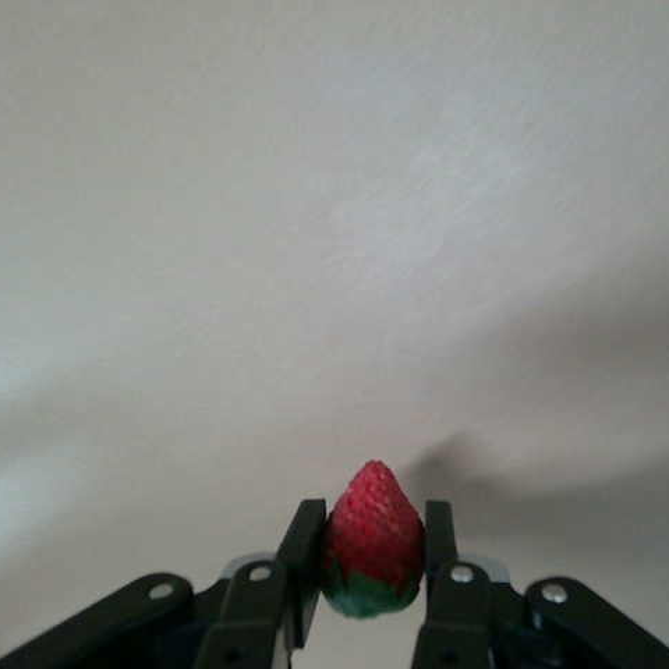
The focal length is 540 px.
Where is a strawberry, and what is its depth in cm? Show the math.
Pixel: (372, 558)
Edges: (372, 462), (372, 616)
Apparent size = 616 − 462 = 154 px
True size ≈ 3.9 cm
Depth = focal length × true size ÷ apparent size = 540 × 3.9 ÷ 154 = 13.7 cm
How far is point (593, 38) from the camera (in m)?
0.157
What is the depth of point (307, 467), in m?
0.206
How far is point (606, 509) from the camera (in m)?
0.174
